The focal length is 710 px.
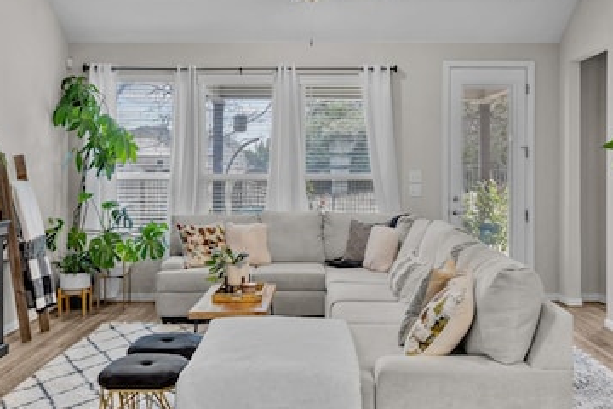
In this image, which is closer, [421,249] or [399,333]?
[399,333]

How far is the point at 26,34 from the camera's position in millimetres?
5826

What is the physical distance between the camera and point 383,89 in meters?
6.81

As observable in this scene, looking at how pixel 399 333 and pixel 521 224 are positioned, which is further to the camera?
pixel 521 224

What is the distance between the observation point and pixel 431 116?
6861mm

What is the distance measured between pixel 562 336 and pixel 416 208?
410 centimetres

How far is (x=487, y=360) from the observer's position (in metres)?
2.94

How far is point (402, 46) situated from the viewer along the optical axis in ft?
22.4

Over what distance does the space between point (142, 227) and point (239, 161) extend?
1.13 m

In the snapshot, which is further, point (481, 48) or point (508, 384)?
point (481, 48)

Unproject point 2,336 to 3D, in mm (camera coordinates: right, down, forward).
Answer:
(-2066, 892, 4927)

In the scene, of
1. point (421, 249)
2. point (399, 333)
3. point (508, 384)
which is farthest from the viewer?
point (421, 249)

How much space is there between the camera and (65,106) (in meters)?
6.38

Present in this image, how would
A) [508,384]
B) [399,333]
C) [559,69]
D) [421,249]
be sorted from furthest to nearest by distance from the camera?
[559,69], [421,249], [399,333], [508,384]

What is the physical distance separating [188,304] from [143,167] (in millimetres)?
1721

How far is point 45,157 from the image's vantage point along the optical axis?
6294 millimetres

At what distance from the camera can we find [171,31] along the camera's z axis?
6.75 meters

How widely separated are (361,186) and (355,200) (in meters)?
0.15

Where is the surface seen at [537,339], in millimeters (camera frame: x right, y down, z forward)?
(940, 549, 2919)

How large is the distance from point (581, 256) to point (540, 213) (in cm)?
54

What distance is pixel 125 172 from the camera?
7021 millimetres

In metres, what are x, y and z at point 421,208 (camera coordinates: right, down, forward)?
(1.12, 0.04, 6.91)

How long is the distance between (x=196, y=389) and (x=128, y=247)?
153 inches
